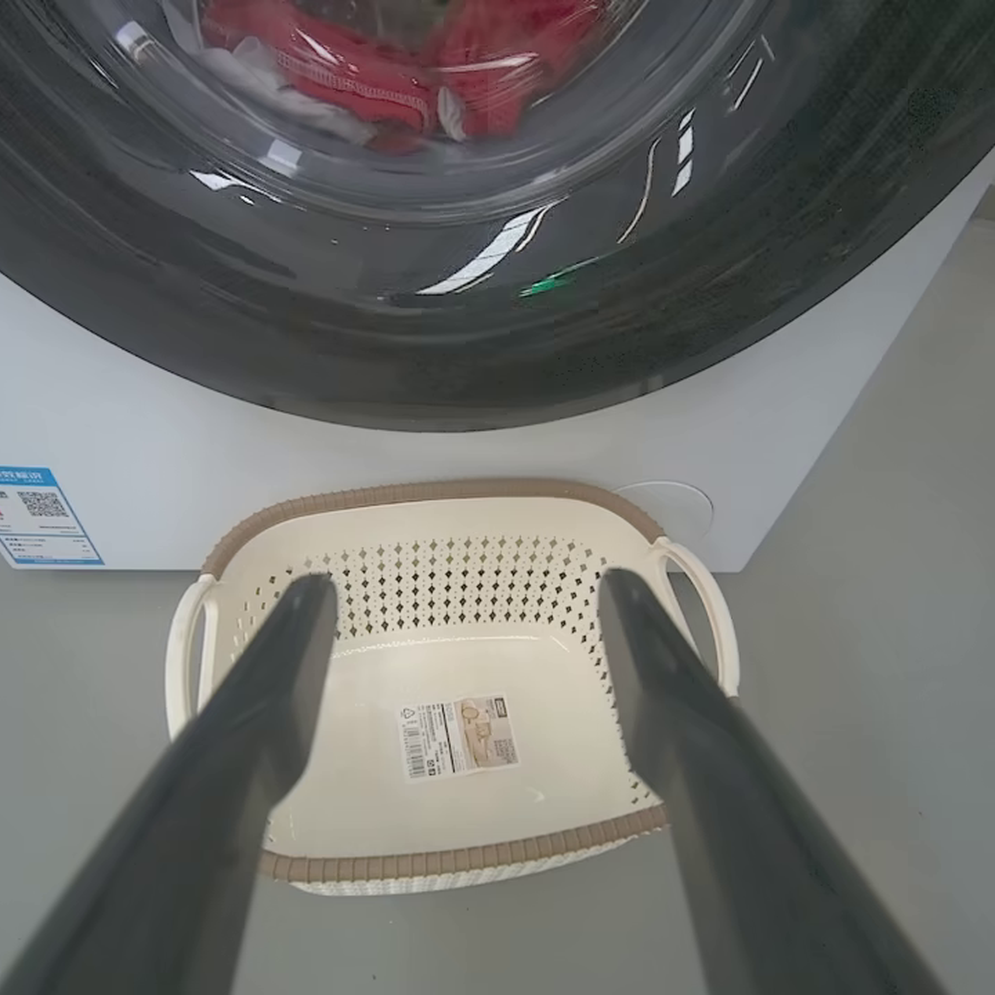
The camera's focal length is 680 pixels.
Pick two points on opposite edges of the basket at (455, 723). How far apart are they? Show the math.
Physical span: about 23.3 cm
Edge pixels: (434, 484), (470, 884)
Span in the image = sqrt((470 - 434)^2 + (884 - 484)^2) = 402 px
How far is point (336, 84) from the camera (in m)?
0.325
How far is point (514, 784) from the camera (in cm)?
45.7
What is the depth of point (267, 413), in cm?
39.6
